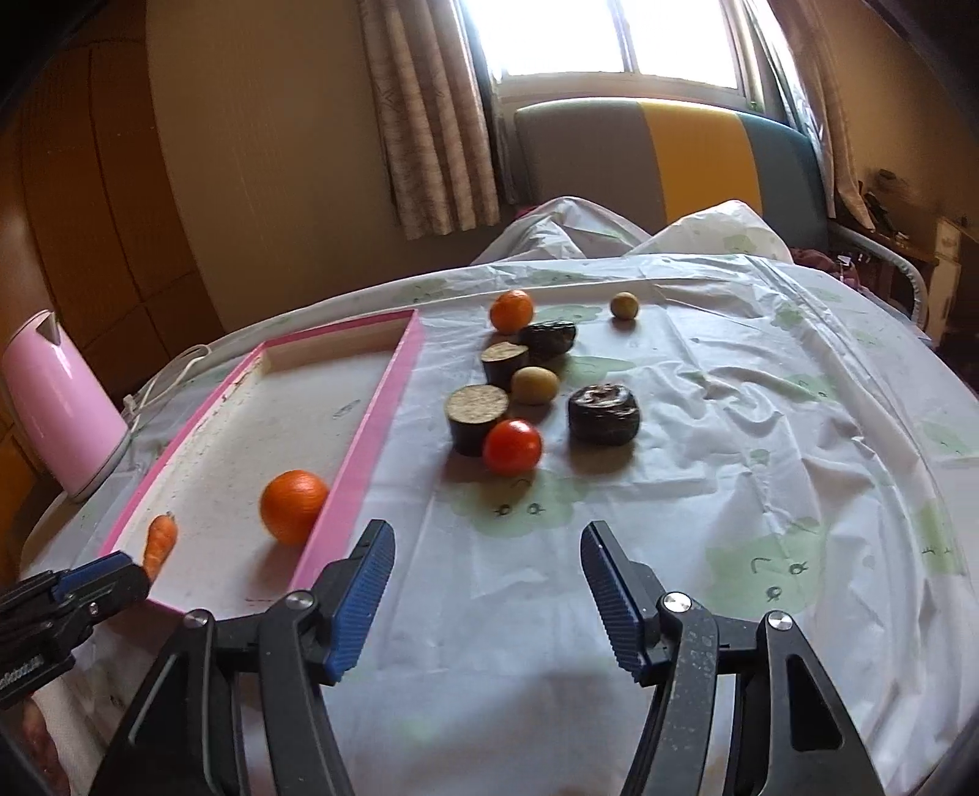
Looking through the camera, the pink-rimmed tray is about 0.207 meters away.
The red tomato is approximately 0.030 meters in width.
The range from the camera to the large orange is 0.156 meters.
Weighing the wrinkled white plastic cloth against the striped headboard for camera distance, the nearer is the wrinkled white plastic cloth.
